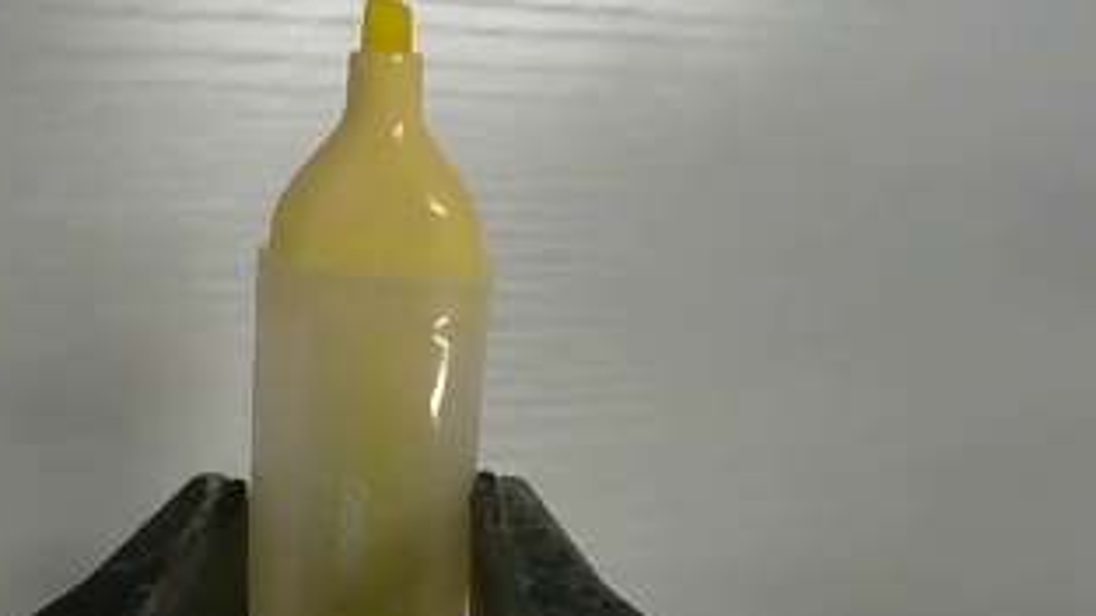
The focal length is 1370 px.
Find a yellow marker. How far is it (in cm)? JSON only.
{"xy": [376, 260], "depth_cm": 13.0}
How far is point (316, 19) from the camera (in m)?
0.200
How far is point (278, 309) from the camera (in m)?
0.133
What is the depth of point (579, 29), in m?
0.213
